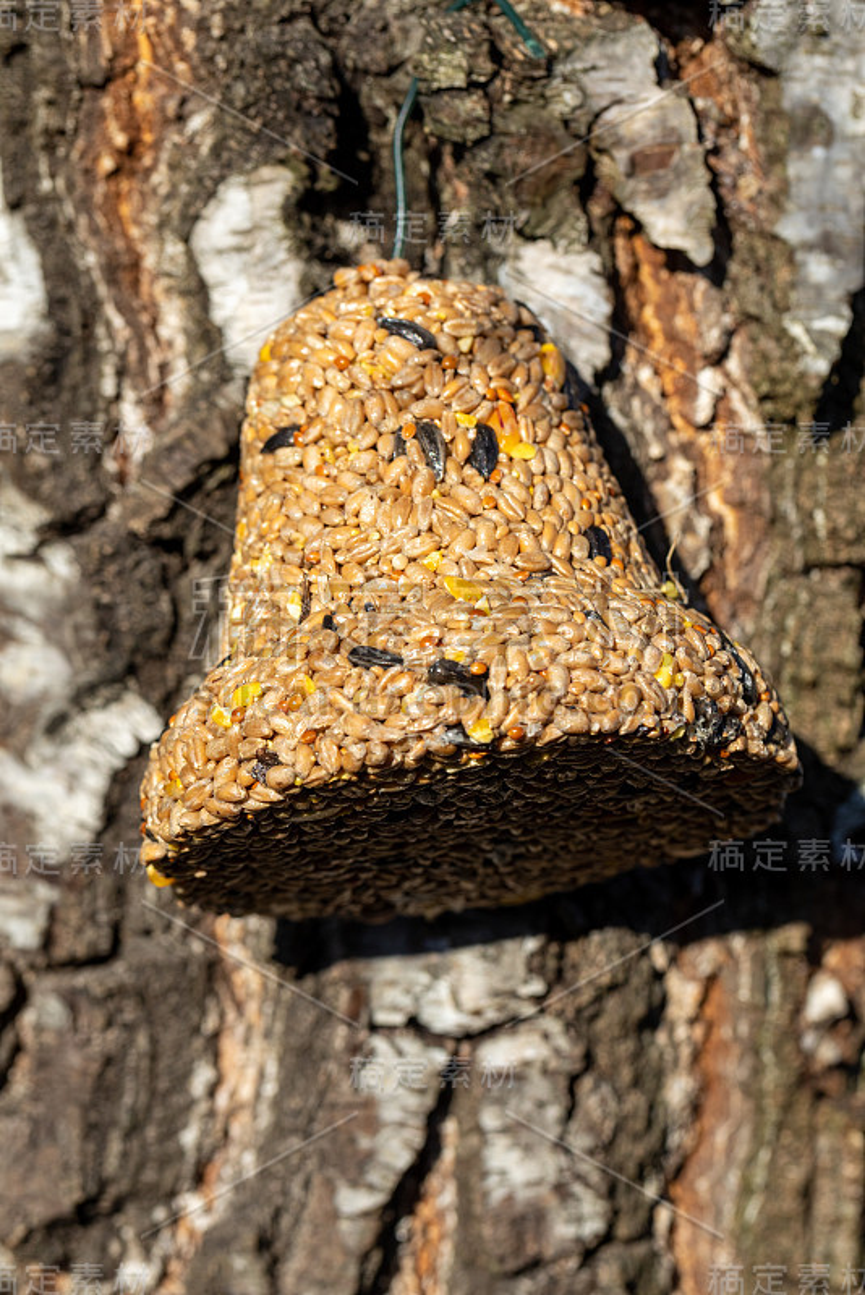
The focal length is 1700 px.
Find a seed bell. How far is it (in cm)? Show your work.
Pixel: (443, 640)
Edge pixels: (374, 266), (491, 902)
Apparent size = √((491 - 374)² + (902 - 266)²) = 647 px
Real size ≈ 10.8 cm
Depth = focal length · real size / apparent size = 1700 · 10.8 / 647 = 28.4 cm
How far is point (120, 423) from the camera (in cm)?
35.9
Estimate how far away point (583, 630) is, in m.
0.268
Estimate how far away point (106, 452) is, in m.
0.358
